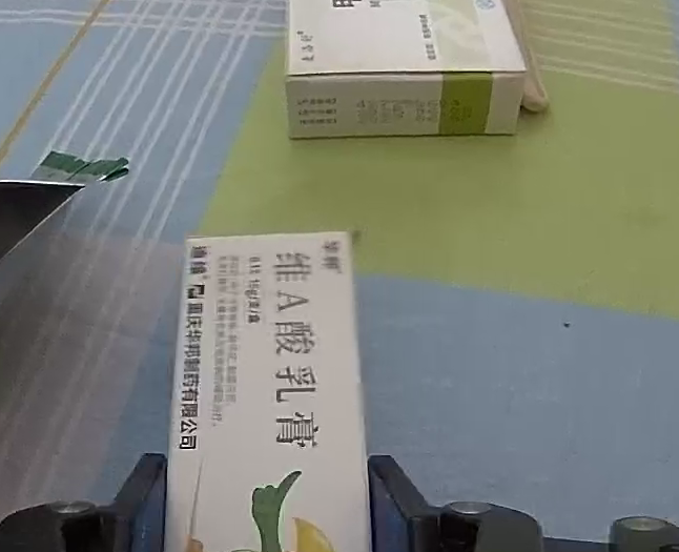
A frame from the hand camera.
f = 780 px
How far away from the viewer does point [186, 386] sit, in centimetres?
Approx. 14.0 centimetres.
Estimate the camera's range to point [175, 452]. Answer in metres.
Approx. 0.132 metres.
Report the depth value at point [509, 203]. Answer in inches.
Approx. 8.8 inches.
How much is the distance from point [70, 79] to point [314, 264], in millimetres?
Approx. 151 millimetres.
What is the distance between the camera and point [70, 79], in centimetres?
Approx. 25.9 centimetres.
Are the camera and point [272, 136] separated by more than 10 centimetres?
Yes.
